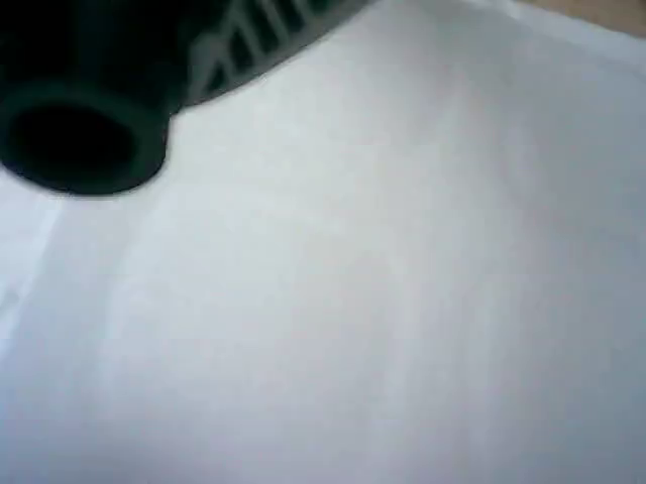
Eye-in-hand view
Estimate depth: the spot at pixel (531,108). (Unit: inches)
7.2 inches
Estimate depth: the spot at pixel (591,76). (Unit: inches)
7.0 inches
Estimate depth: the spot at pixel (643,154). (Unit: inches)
7.4 inches
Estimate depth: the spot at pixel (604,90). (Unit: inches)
7.0 inches
